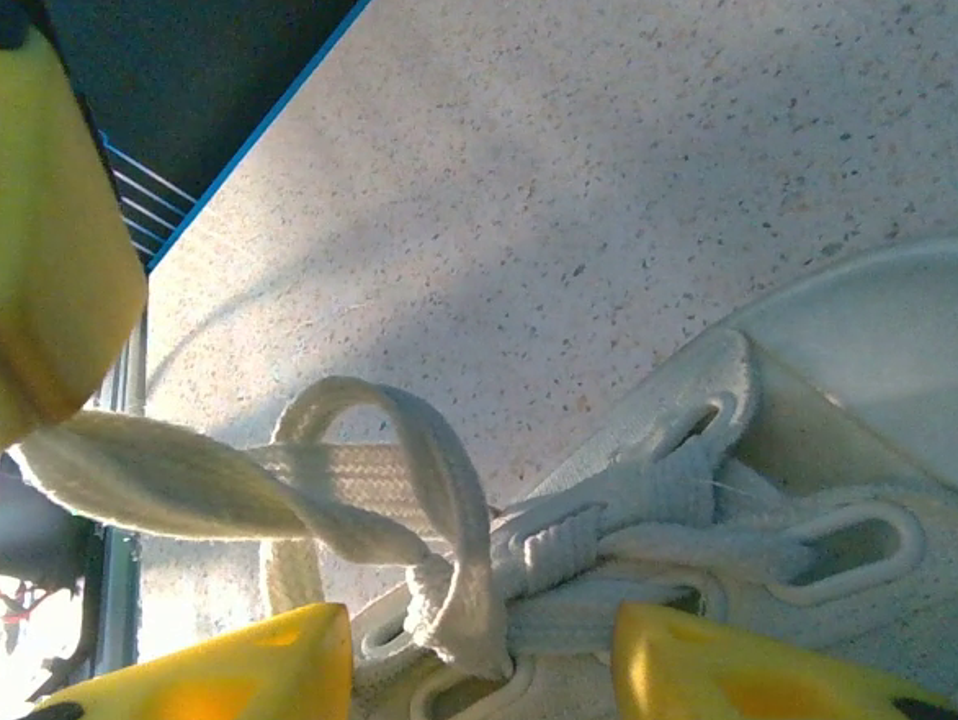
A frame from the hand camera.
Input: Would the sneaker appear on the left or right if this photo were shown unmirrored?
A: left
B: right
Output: B
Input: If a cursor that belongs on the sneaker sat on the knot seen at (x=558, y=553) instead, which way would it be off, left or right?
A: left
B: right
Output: A
